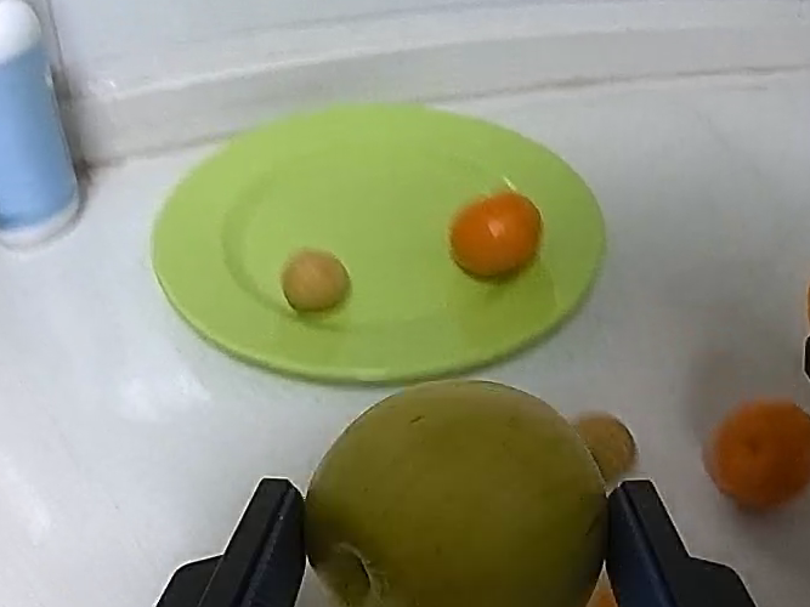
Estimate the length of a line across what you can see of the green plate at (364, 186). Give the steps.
Actual size ≈ 21.8 cm
Opposite edges: (153, 244), (604, 244)
Size in the image = 604 − 153 = 451 px
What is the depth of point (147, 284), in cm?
34.8
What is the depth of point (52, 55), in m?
0.390
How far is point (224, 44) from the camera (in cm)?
43.3
